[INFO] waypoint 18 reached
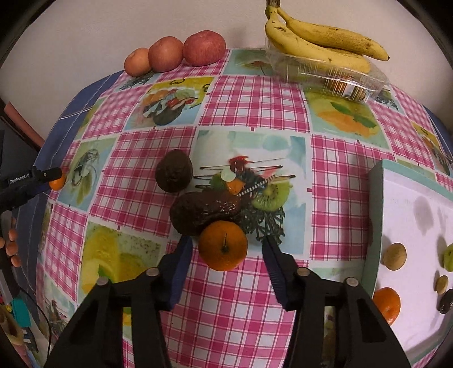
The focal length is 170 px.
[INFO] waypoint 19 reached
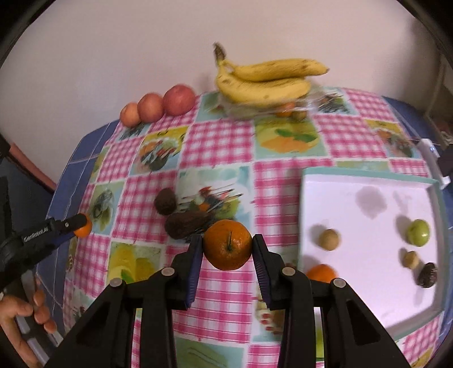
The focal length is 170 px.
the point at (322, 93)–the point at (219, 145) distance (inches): 8
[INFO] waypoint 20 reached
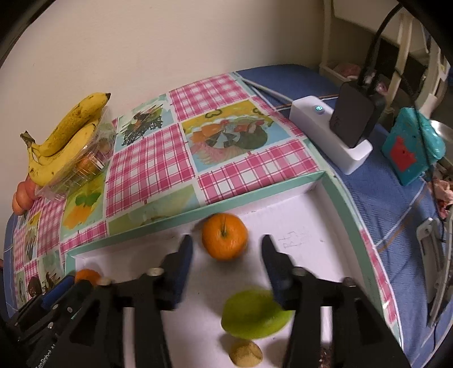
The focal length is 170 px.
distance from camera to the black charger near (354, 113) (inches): 5
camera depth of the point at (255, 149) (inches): 7
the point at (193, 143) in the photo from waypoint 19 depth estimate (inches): 12
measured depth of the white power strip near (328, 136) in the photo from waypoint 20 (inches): 6
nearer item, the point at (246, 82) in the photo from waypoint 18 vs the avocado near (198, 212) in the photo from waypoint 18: avocado near (198, 212) in the photo from waypoint 18
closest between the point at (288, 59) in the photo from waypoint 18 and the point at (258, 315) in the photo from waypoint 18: point at (258, 315) in the photo from waypoint 18
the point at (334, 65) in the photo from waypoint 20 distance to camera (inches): 11
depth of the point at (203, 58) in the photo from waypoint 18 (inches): 9
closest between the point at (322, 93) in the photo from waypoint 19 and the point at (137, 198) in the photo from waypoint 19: point at (322, 93) in the photo from waypoint 19
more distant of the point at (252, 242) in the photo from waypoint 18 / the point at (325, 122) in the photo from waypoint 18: point at (325, 122) in the photo from waypoint 18
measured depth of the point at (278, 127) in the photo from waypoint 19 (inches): 11
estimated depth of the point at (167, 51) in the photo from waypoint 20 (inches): 9
